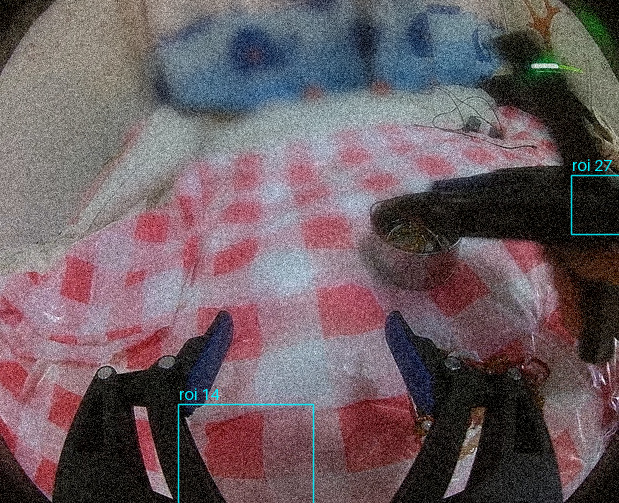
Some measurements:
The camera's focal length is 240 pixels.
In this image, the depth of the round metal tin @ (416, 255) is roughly 18.7 centimetres.
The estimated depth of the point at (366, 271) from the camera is 23.8 centimetres.
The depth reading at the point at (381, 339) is 16.8 centimetres.
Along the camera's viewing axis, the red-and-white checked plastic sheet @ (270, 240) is 27.2 centimetres out.
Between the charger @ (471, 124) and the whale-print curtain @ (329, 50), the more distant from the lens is the whale-print curtain.
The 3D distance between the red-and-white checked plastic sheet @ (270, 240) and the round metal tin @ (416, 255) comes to 16.0 centimetres.
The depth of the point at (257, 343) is 18.5 centimetres.
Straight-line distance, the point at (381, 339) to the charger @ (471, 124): 69.3 centimetres.
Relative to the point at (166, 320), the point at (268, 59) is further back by 48.0 centimetres.
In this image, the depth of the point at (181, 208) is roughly 32.7 centimetres.
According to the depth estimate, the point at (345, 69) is 76.4 centimetres from the camera.
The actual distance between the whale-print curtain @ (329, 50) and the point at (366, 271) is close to 96.1 centimetres.
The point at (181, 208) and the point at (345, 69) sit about 88.7 centimetres from each other.
